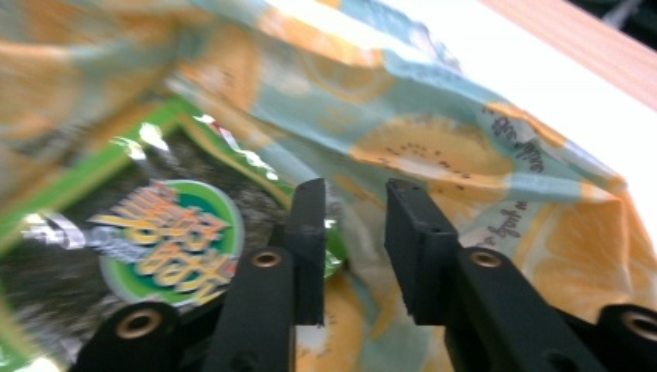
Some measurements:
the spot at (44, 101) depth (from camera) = 5in
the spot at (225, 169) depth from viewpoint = 6in
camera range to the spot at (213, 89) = 6in
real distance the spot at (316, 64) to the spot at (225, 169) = 2in
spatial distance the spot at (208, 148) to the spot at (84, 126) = 2in
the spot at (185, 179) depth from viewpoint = 6in
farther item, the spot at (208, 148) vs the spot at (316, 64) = The spot at (208, 148)
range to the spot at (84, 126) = 5in
